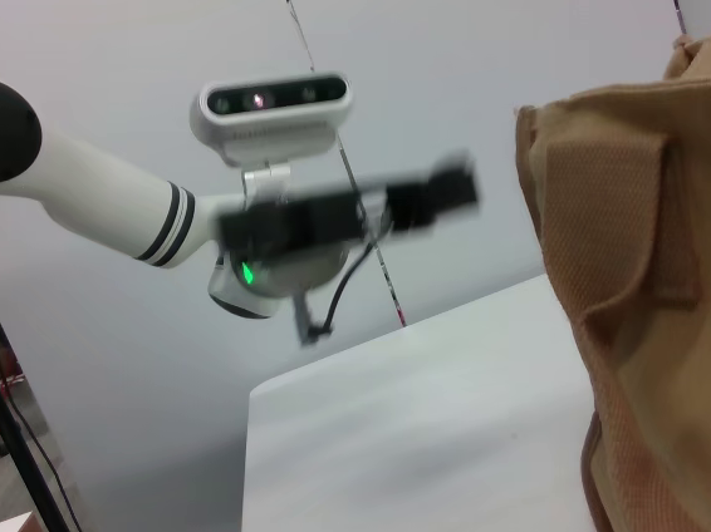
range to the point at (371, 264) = 866 mm
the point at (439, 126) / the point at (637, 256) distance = 569 mm
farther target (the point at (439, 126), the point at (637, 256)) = the point at (439, 126)
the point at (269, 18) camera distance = 810 mm
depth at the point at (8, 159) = 450 mm
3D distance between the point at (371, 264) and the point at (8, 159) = 475 mm
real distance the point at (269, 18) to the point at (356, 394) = 407 mm
